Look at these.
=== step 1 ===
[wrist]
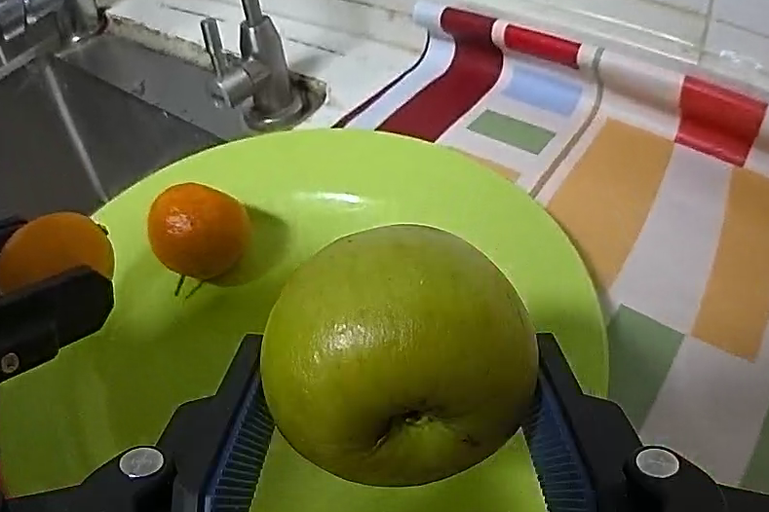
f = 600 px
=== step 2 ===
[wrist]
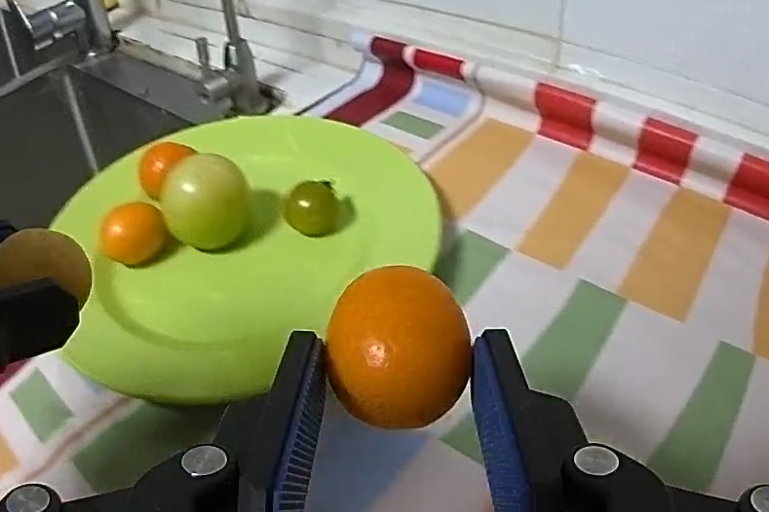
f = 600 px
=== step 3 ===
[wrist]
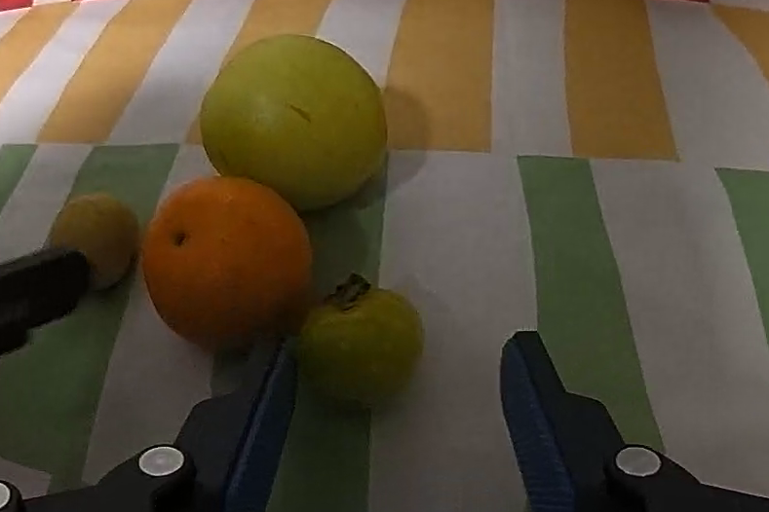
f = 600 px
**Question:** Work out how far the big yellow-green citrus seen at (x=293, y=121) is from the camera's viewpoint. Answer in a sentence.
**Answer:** Its depth is about 145 millimeters.

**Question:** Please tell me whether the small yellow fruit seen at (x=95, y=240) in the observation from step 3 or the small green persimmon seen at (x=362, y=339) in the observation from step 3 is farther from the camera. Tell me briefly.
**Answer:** Looks like the small yellow fruit.

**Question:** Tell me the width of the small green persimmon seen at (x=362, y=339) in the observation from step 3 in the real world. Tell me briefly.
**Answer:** About 25 millimeters, judging by the image.

